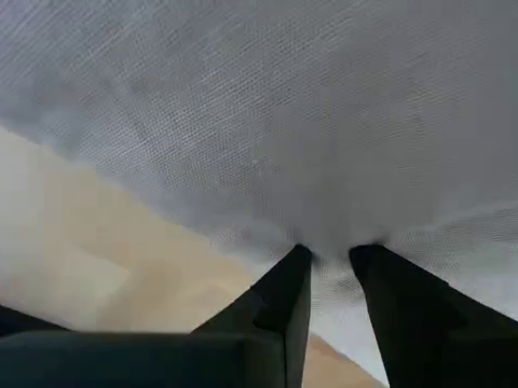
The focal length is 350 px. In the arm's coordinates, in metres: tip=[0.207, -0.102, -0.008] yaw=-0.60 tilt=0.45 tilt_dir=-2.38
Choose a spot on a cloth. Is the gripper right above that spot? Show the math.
Cloth: pixel (419, 124)
Going straight down, the gripper lands at: (338, 256)
Gap right in the picture ≈ 0.016 m
Gap up in the picture ≈ 0.047 m
Picture right, in the arm's axes = (cos(yaw), sin(yaw)) = (cos(-0.60), sin(-0.60)) = (0.825, -0.565)
Picture up, in the arm's axes = (-sin(yaw), cos(yaw)) = (0.565, 0.825)
Move = gap right × picture right + gap up × picture up = 0.016 × (0.825, -0.565) + 0.047 × (0.565, 0.825) = (0.040, 0.030) m
New position = tip + move = (0.207, -0.102) + (0.040, 0.030) = (0.247, -0.072) m
Distance to move = √(0.040² + 0.030²) = 0.050 m
Lined up (within 0.02 m)? 0.050 ≥ 0.02, so no
